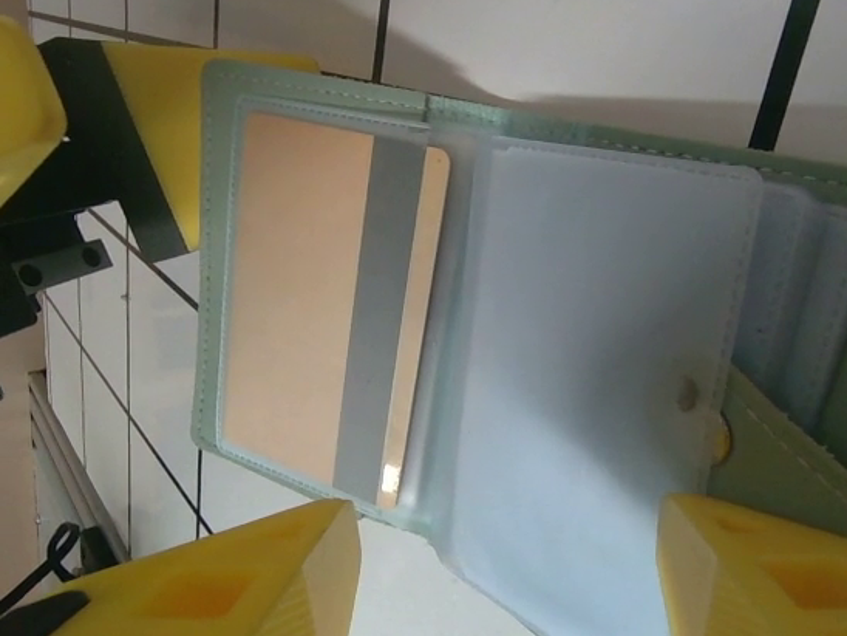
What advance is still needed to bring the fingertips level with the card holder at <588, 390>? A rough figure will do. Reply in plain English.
About 2 centimetres.

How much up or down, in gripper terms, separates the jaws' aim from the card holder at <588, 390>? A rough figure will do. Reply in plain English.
Go 1 centimetre up.

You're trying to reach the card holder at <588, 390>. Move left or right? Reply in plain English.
From what I can see, right.

